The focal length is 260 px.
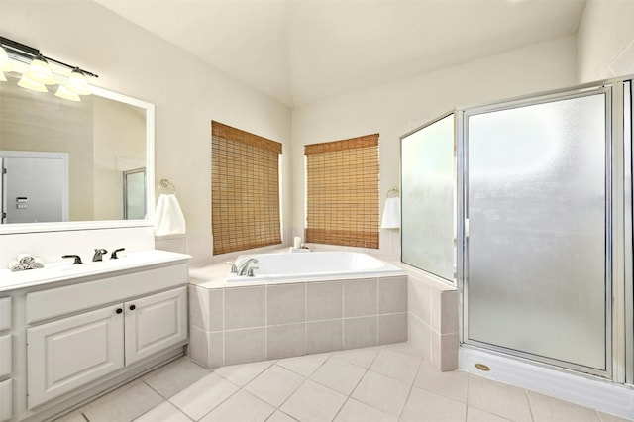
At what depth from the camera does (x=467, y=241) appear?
176cm

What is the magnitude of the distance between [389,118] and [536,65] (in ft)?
4.28

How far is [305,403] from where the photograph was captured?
1.44 meters

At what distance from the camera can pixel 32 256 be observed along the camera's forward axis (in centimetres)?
152

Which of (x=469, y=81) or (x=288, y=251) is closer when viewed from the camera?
(x=469, y=81)

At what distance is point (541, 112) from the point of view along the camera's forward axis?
59.8 inches

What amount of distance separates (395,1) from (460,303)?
2.46 metres

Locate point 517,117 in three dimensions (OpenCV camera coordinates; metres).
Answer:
(1.23, -0.58, 1.59)

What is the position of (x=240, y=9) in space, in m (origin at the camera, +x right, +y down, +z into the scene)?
(-0.68, -1.78, 2.28)

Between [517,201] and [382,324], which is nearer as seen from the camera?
[517,201]

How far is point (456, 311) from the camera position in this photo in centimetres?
176

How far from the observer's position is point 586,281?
4.69 feet

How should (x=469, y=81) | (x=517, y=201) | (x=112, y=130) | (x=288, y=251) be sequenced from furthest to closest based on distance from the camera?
1. (x=288, y=251)
2. (x=469, y=81)
3. (x=112, y=130)
4. (x=517, y=201)

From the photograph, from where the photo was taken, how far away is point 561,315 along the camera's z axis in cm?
149

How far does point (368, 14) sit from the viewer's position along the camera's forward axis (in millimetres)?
2326

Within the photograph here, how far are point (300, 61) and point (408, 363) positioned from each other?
3114 millimetres

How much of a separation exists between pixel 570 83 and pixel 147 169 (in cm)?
359

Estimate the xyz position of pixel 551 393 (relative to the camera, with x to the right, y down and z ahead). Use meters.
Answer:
(1.34, 1.05, 1.48)

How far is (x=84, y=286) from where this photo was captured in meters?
1.38

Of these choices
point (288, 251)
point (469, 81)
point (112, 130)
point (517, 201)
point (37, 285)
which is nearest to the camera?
point (37, 285)

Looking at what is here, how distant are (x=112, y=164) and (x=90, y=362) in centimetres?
127

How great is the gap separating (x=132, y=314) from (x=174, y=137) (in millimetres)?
1465
